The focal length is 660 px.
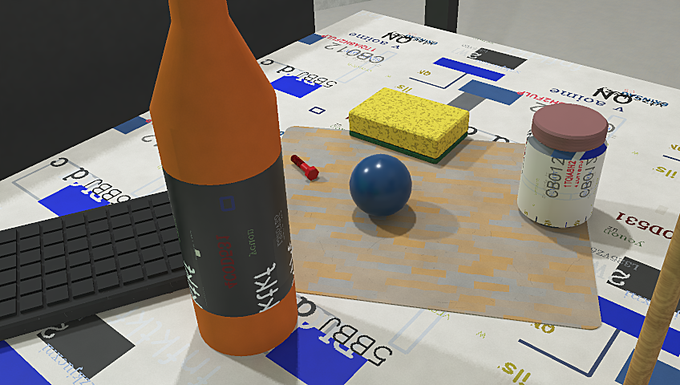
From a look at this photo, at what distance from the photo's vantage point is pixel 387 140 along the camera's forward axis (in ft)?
2.275

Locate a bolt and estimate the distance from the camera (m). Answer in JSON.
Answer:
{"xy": [305, 168], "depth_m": 0.657}

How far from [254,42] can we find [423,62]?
1.017 feet

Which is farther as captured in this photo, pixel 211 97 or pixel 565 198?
pixel 565 198

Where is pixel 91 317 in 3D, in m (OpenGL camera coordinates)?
(-0.194, -0.097, -0.512)

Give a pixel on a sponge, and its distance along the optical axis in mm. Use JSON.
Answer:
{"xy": [409, 124], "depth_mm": 679}

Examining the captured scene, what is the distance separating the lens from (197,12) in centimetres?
35.0

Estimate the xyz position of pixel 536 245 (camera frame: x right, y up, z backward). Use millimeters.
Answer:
(168, -45, -563)

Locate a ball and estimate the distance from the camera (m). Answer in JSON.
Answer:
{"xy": [380, 185], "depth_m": 0.566}

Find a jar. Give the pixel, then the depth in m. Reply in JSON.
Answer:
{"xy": [562, 164], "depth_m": 0.537}

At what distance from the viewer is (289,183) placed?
0.653 m

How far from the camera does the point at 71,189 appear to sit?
658 mm

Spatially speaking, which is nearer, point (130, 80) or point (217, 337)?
point (217, 337)

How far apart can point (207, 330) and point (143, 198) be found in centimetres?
18.9

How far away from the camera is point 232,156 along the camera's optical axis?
0.379 m

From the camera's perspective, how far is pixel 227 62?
36.3cm

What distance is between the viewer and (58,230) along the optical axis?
577mm

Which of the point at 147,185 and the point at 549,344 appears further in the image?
the point at 147,185

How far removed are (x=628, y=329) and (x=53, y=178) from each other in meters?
0.555

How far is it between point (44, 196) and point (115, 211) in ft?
0.346

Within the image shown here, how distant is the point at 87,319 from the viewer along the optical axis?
20.08 inches
